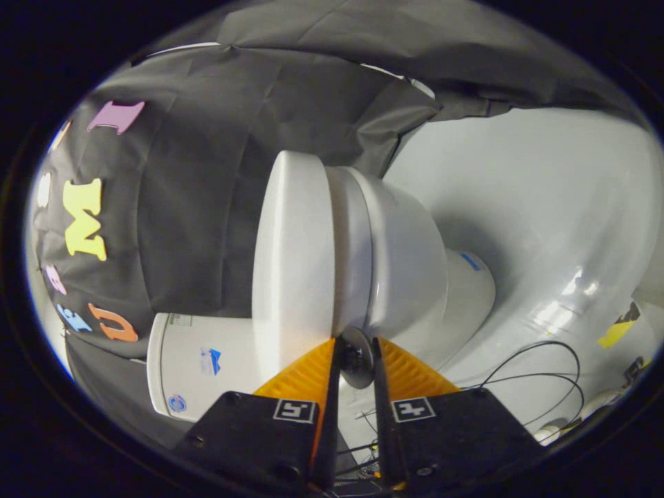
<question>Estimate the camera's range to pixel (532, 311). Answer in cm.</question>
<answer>Somewhere near 26.3 cm.</answer>
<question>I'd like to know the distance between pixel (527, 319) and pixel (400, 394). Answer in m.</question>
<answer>I get 0.392 m.</answer>
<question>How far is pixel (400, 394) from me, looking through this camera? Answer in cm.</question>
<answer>Somewhere near 6.9 cm.</answer>
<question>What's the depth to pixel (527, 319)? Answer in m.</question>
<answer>It's roughly 0.268 m from the lens.</answer>
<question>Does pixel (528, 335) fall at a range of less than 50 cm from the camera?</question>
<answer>Yes</answer>
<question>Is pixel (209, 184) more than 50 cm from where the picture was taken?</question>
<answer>Yes</answer>
